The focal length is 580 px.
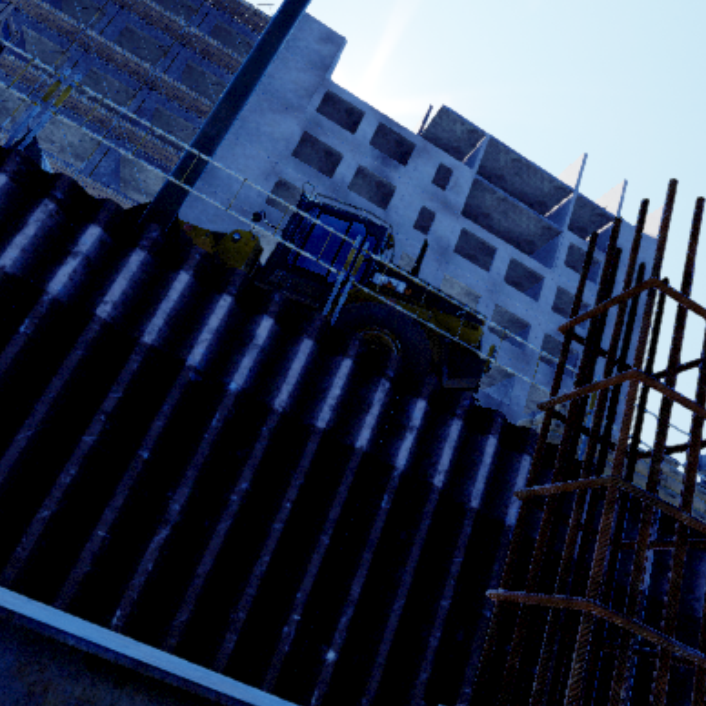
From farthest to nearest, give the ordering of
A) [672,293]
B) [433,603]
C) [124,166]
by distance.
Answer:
[124,166]
[433,603]
[672,293]

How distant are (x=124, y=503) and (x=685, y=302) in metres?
4.82

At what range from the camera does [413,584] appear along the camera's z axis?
612 centimetres

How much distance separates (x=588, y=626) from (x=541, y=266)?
138ft

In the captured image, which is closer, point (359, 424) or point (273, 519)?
point (273, 519)

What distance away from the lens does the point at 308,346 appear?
646cm

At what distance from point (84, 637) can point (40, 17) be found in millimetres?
40127

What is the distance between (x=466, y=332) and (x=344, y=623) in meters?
6.07

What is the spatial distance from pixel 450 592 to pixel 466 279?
111 feet

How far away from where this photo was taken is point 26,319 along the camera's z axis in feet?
18.0

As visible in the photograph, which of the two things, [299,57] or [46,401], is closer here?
[46,401]

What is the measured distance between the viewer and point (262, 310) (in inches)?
254

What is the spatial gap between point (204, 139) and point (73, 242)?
2.55 metres

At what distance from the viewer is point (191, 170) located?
7448 mm

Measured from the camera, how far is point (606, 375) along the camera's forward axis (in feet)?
7.23

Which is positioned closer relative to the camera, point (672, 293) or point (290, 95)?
point (672, 293)

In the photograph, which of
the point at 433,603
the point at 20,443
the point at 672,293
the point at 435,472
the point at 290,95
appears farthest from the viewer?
the point at 290,95

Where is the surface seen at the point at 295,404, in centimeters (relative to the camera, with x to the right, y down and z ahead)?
(-64, 58, 632)

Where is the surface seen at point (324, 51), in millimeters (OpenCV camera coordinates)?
(-1968, -20041, 40091)

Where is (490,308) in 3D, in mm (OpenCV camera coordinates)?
(8875, -2807, 38463)

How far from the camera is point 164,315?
598 centimetres

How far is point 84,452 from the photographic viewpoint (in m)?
5.28

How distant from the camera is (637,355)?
2.09m
